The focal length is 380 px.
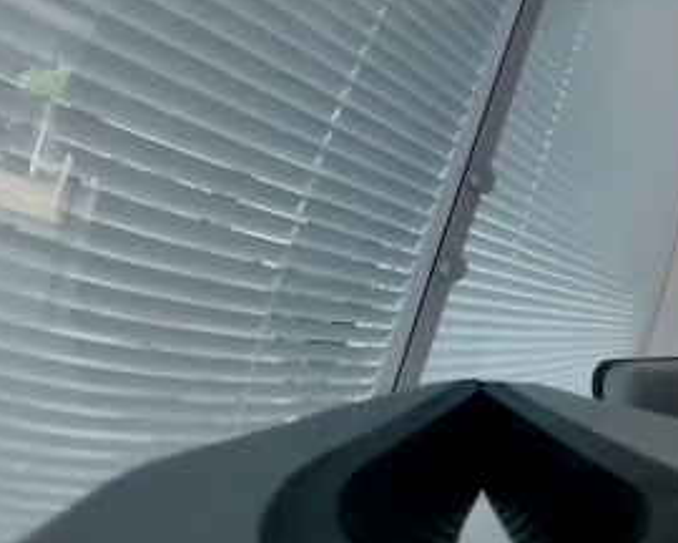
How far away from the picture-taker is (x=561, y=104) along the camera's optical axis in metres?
0.475

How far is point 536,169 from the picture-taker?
48.7 centimetres

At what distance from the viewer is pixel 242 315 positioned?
1.159ft

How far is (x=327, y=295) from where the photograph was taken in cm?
38.6

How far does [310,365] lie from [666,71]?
1.059m

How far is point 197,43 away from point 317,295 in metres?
0.241

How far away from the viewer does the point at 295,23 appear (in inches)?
11.53

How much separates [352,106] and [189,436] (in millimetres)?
336

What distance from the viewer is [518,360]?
59.2cm

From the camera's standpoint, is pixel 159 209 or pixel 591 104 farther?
pixel 591 104

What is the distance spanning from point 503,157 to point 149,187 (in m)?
0.395

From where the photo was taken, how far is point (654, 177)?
2.351 ft

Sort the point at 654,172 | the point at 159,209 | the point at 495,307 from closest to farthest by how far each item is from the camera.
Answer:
the point at 159,209 → the point at 495,307 → the point at 654,172

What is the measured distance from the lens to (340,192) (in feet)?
1.189

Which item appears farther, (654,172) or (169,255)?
(654,172)

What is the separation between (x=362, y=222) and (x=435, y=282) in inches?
4.35

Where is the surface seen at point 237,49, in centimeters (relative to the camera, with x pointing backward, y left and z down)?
(-28.2, 9.1, -17.0)

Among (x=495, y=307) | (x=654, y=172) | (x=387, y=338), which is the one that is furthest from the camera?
(x=654, y=172)

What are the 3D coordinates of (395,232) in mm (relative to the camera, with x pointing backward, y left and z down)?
(-401, -58, -40)

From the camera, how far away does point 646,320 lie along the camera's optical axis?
0.922 metres

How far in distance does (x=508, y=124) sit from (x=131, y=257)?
43.3 cm

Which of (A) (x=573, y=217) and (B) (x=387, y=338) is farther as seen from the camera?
(A) (x=573, y=217)

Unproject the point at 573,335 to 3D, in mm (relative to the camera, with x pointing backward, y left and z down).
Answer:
(-682, -464, 152)
